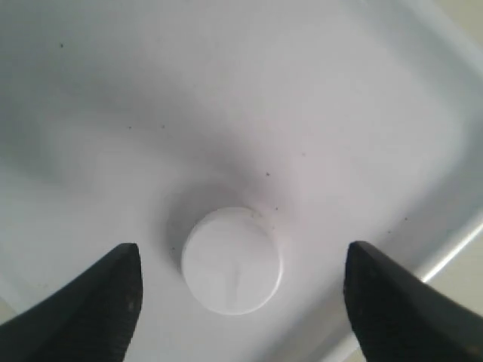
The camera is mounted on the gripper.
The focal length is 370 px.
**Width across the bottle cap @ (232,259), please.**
4 centimetres

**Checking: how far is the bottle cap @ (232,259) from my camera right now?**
15 centimetres

